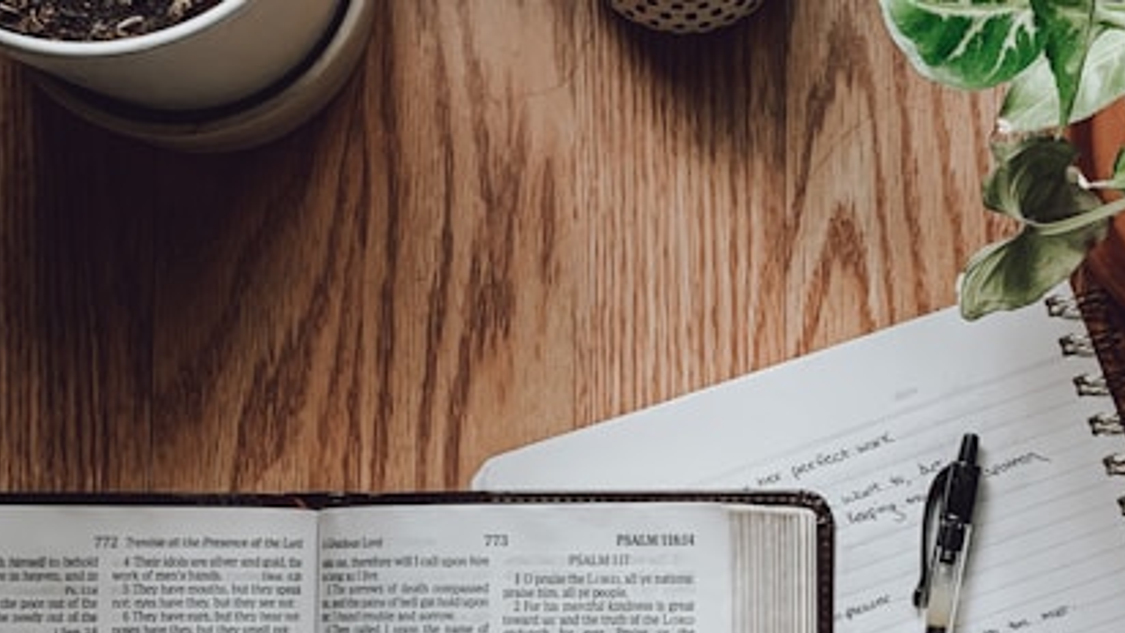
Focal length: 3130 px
Q1. What depth does the camera see the pen clip at (x=946, y=514) at? Use inches. No need to be exact. Answer in JSON.
A1. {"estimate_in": 36}

Q2. I need to know: is pixel (x=607, y=132) over 90 inches from the camera? Answer in JSON.
A2. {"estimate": false}

Q3. depth of pixel (x=271, y=296)
Use inches. No need to be exact. Answer in JSON.
A3. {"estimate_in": 37}

Q4. How far away does pixel (x=339, y=339) sit from the point where this was shot? Use inches. No need to be exact. Answer in JSON.
A4. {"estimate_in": 37}

Q5. the depth at pixel (x=39, y=137)? Use inches. No need to be exact. Answer in JSON.
A5. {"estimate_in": 37}

Q6. Quick check: how far is the pen clip at (x=946, y=514) from pixel (x=607, y=132)? Use inches. No need to be exact. Answer in JSON.
A6. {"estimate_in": 6}

